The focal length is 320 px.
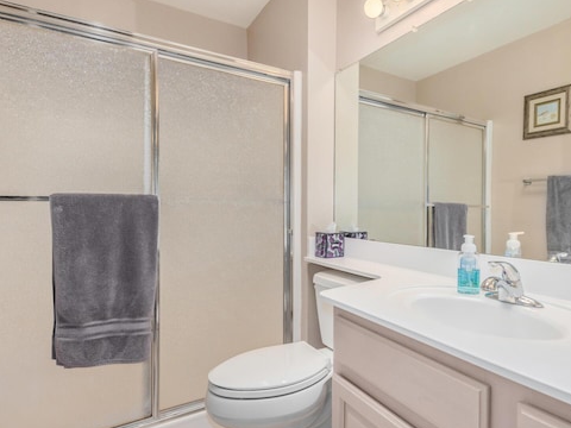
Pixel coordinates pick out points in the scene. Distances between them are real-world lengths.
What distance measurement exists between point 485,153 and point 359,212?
28.4 inches

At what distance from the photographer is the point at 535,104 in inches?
36.1

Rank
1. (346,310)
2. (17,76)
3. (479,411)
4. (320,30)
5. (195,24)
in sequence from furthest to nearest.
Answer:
(195,24), (320,30), (17,76), (346,310), (479,411)

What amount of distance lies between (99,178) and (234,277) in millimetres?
753

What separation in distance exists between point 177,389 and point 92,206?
93 cm

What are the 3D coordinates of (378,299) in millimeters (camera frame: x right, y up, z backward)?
(263, -236, -878)

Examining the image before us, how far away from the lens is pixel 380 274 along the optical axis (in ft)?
4.10

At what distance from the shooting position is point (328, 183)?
1821 mm

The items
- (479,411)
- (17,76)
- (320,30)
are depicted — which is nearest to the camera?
(479,411)

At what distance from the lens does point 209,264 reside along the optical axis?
1664mm

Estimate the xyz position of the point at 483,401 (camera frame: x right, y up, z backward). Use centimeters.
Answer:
(35, -33, -53)

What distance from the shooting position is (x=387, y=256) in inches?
57.0

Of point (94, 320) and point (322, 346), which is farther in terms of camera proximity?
point (322, 346)

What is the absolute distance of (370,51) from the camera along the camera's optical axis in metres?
1.55

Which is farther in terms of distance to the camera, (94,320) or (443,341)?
(94,320)

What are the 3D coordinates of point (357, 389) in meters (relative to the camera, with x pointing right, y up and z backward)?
(0.19, -0.46, -0.83)

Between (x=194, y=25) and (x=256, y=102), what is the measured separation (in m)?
1.03

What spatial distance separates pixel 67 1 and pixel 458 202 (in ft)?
7.82

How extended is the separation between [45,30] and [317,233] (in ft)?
4.59

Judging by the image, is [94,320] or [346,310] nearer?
[346,310]

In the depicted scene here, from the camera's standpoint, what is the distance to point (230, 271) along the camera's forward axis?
1.71 m

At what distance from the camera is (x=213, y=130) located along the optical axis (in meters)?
1.66

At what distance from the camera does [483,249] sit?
3.51ft
